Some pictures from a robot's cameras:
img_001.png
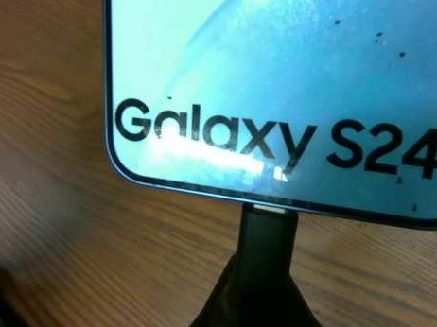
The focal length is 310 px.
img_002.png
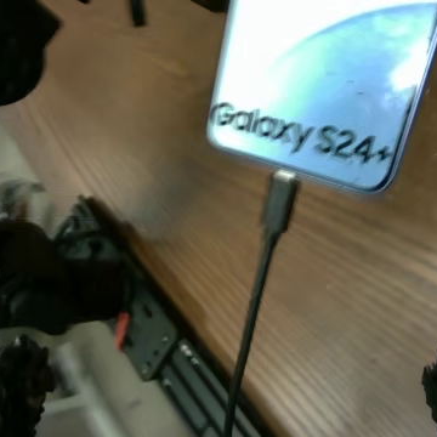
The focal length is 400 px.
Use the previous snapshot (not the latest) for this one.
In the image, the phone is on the right.
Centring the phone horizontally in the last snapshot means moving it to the left.
